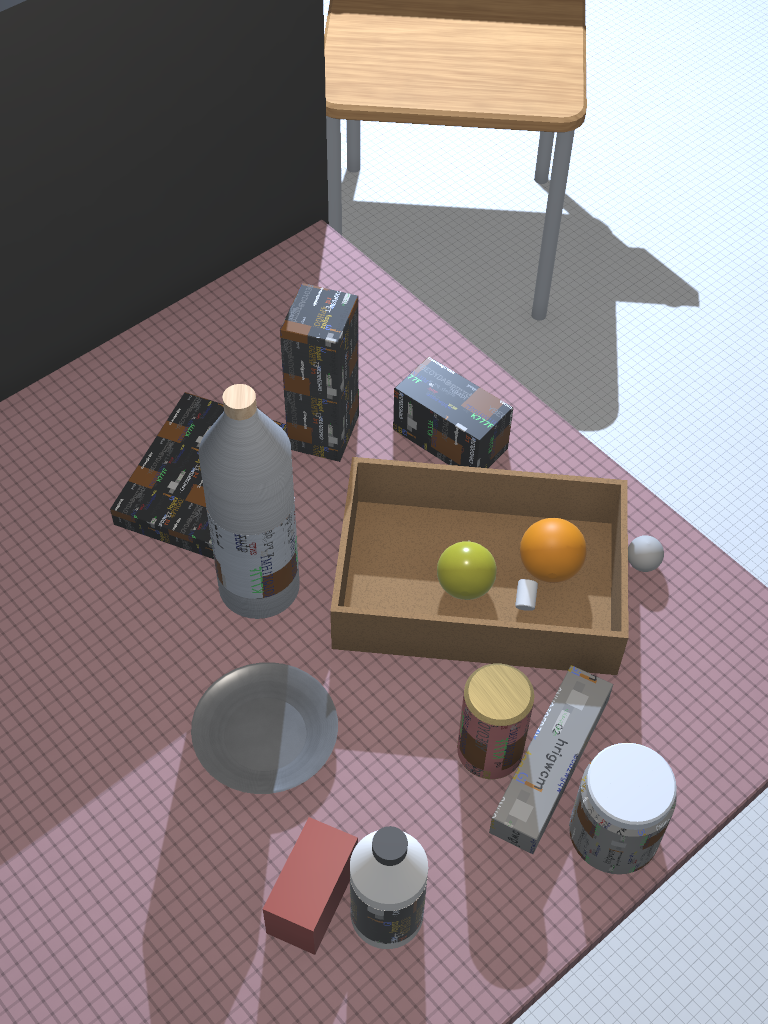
- Report the depth value at the spot at (761,199). Use a full sentence.
- Relative to the camera, the spot at (761,199) sits at a depth of 2.80 metres.
- Could you estimate how far the spot at (461,510) is from the camera? Use a full sentence.
- From the look of it, the spot at (461,510) is 1.58 metres from the camera.
- Find the depth of the jar at (623,808). Use a full sentence.
- The depth at the jar at (623,808) is 1.24 metres.
- Is the spot at (457,577) nearer to the point the photo was taken from than the block at (310,886)? Reply YES or NO.
- NO
- What's the range from the camera to the box at (321,370)? Use a full sentence.
- From the lens, the box at (321,370) is about 1.50 metres away.
- depth of the bottle at (250,507)
Use a full sentence.
- The bottle at (250,507) lies at roughly 1.33 metres from the camera.
- Is the spot at (504,355) more remote from the camera than the spot at (242,766)? Reply YES or NO.
- YES
